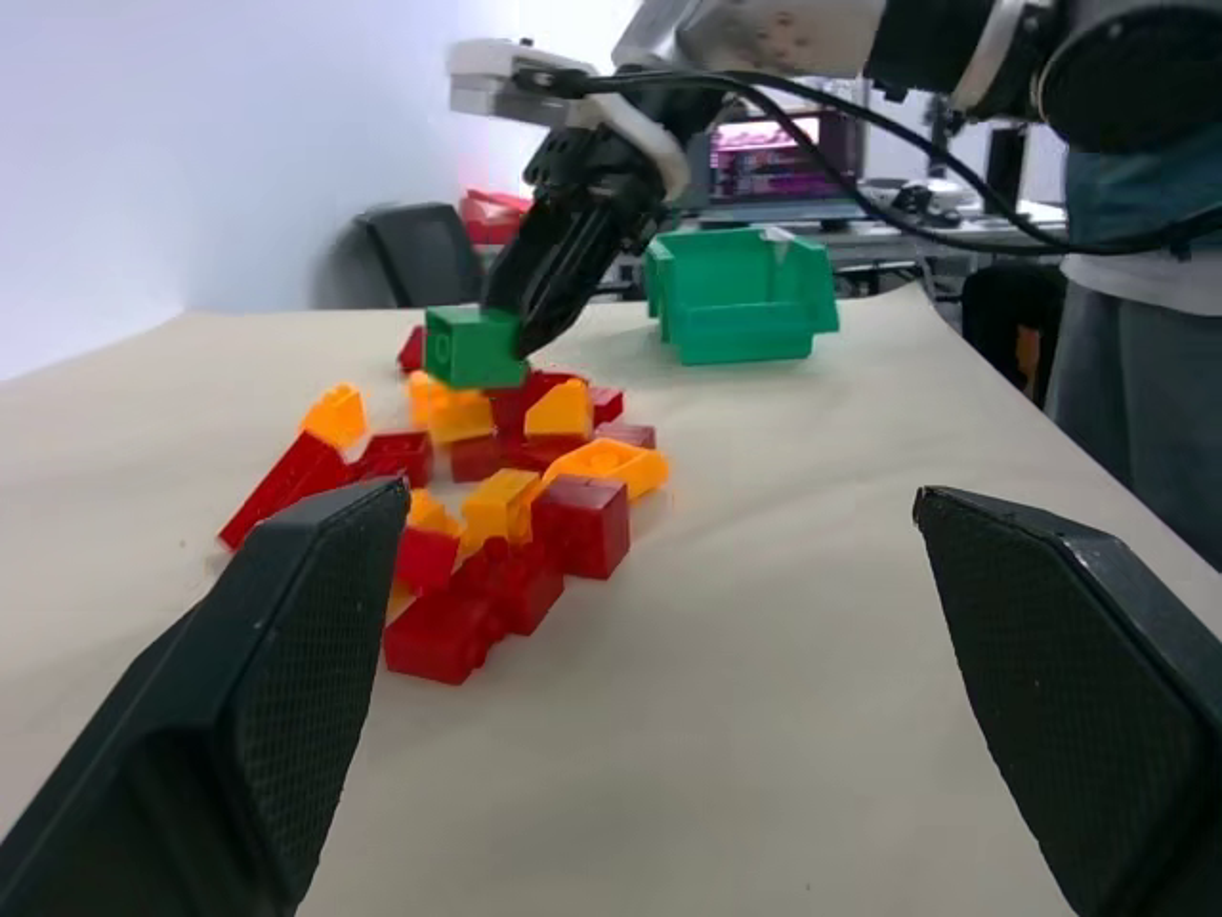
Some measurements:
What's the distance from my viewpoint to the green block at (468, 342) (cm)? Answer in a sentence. In this image, the depth of the green block at (468, 342) is roughly 34.1 centimeters.
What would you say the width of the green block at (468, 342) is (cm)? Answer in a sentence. The estimated width of the green block at (468, 342) is 4.1 centimeters.
